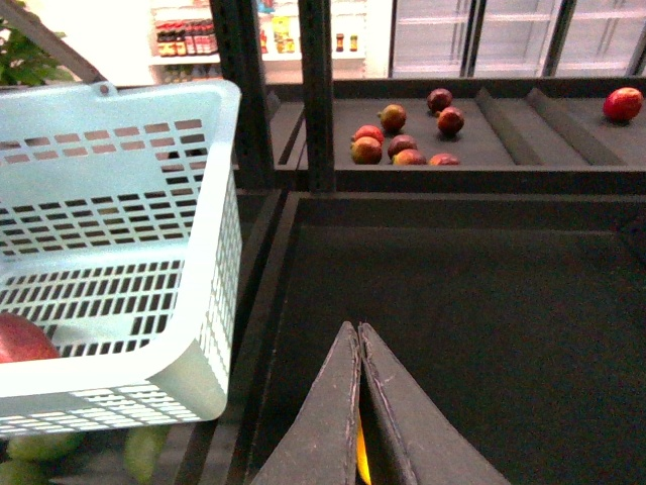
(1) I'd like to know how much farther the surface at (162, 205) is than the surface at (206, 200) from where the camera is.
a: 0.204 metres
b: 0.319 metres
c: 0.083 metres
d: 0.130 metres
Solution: a
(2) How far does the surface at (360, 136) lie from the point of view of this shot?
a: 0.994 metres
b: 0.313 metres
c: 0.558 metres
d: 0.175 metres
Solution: a
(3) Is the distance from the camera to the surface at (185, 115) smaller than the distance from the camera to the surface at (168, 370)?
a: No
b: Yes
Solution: a
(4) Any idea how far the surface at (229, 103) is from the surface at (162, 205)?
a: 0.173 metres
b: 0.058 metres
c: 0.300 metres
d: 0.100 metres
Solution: a
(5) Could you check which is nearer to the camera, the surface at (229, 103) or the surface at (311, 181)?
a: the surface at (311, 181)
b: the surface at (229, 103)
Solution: b
